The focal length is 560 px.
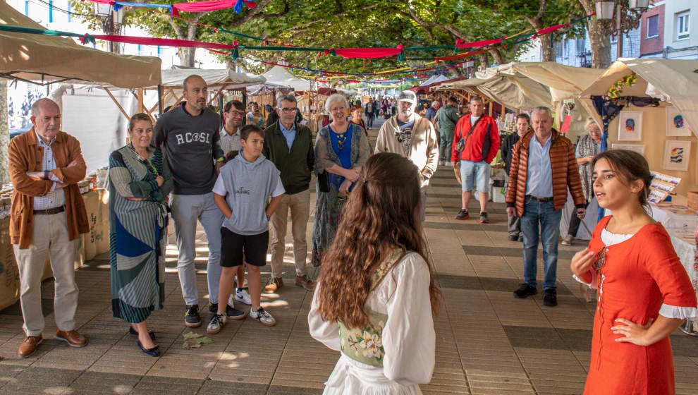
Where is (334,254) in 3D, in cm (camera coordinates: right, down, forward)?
(-5, 21, 207)

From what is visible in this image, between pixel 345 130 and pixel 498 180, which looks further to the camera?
pixel 498 180

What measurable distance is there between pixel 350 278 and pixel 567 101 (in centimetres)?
754

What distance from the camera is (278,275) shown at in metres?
5.82

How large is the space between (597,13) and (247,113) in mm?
12090

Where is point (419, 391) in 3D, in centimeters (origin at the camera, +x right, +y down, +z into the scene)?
(26, 72, 210)

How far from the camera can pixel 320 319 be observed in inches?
84.7

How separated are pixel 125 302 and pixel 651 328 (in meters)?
3.45

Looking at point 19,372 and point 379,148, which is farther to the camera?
point 379,148

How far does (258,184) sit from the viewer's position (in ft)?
15.1

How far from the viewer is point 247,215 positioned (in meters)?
4.56

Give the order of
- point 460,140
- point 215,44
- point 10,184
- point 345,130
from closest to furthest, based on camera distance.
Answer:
point 345,130
point 10,184
point 215,44
point 460,140

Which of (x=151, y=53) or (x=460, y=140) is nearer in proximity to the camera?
(x=460, y=140)

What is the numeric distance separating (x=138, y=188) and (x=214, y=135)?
954mm

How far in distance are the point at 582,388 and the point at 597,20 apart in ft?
26.7

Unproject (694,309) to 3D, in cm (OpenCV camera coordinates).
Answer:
(130, 42, 213)

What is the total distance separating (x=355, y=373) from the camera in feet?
6.74

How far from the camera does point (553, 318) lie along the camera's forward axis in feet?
17.0

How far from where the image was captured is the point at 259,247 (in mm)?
4695

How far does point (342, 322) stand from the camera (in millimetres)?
2031

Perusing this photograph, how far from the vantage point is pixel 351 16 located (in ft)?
81.4

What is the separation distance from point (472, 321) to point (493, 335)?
0.34 m

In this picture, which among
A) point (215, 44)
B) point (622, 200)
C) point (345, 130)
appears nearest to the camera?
point (622, 200)
